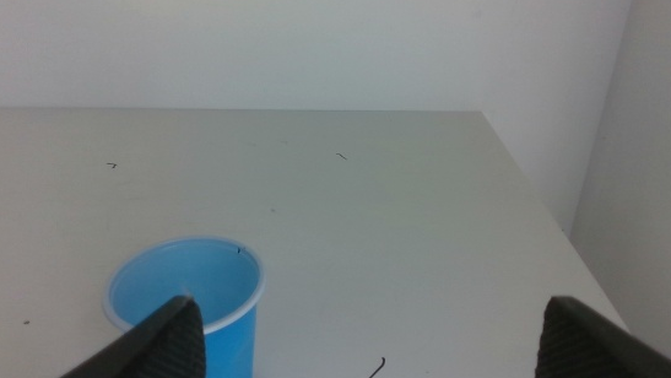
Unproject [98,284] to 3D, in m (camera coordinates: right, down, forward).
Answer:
(-0.154, 0.062, 0.368)

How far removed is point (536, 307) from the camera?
365 mm

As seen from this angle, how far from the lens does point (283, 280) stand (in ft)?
1.241

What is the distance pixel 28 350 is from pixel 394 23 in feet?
1.518

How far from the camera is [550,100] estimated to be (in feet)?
2.208

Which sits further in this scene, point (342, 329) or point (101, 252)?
point (101, 252)

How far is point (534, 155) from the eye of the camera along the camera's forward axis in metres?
0.712

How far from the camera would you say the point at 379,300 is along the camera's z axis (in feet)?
1.199

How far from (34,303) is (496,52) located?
0.520 meters

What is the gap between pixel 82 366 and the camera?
0.286 feet

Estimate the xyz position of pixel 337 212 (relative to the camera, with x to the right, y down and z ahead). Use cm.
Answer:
(0.2, 2.0, 45.2)

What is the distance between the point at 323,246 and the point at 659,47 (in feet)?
1.387

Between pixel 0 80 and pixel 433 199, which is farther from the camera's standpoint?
pixel 0 80

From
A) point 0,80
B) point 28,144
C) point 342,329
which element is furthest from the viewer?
point 0,80

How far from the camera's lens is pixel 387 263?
399mm

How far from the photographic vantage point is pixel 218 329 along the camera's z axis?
0.243 meters

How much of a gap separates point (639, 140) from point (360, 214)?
35.5cm

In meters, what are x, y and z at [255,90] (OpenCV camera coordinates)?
(-0.091, -0.112, 0.632)

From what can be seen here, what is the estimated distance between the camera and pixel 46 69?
60.2cm

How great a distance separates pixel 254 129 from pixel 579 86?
0.393 metres

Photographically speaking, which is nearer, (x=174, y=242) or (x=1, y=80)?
(x=174, y=242)

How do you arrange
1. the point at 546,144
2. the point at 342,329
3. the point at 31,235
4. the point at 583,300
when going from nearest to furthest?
the point at 342,329 < the point at 583,300 < the point at 31,235 < the point at 546,144

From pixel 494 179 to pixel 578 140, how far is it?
0.257 meters
